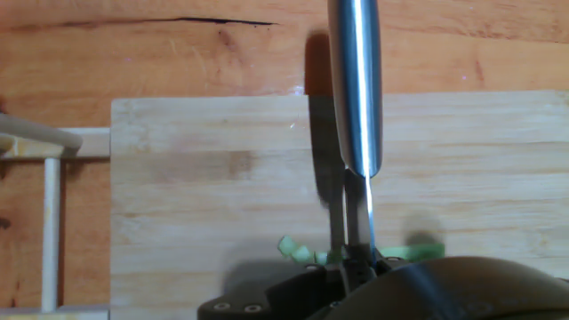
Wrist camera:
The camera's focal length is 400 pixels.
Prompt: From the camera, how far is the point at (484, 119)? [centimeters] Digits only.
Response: 22.6

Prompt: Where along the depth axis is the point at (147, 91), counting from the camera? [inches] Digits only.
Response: 10.5

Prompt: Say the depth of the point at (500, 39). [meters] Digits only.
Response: 0.286

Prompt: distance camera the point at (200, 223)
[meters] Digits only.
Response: 0.198

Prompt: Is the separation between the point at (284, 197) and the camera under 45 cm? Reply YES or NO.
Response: YES

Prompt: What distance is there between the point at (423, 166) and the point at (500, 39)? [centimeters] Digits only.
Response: 13.4

